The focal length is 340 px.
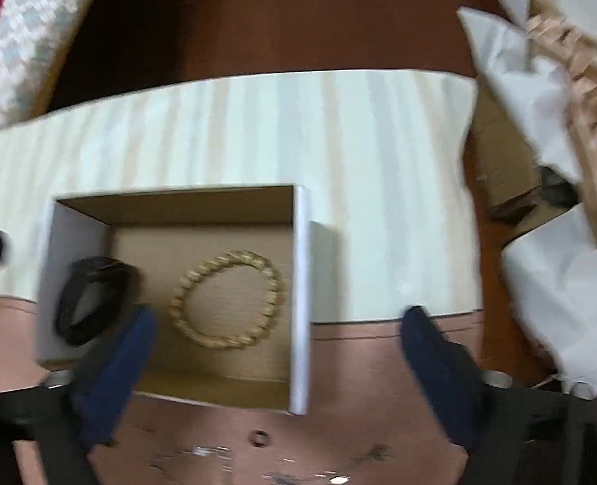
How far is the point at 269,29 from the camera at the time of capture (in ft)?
2.719

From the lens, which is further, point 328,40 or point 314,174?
point 328,40

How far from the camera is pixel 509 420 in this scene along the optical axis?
0.059m

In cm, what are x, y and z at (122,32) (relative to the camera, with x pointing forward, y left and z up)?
(89.3, 60.8, 72.9)

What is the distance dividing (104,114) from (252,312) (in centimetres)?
24.6

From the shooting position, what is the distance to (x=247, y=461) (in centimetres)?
21.1

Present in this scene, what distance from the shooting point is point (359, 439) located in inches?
8.24

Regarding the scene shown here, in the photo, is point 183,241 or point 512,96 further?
point 512,96

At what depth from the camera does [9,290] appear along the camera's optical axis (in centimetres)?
25.2

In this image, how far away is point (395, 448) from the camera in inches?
8.08

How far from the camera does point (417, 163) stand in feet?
0.808

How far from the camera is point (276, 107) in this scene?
266 mm

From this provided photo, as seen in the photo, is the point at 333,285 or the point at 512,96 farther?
the point at 512,96

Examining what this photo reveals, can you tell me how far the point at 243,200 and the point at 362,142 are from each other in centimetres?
11.4

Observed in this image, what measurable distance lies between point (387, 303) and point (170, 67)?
0.919 m

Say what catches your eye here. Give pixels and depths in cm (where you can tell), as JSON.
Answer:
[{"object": "black smartwatch", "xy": [91, 301], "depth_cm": 20.5}, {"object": "beaded tan bracelet", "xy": [227, 299]}, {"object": "open cardboard box", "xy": [299, 282], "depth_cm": 16.4}, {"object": "striped cream cloth", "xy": [279, 130], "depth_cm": 26.1}, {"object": "small ring", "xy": [259, 438]}]

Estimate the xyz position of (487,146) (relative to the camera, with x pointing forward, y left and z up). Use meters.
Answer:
(0.582, -0.383, 0.183)

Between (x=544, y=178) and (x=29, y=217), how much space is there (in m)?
0.760
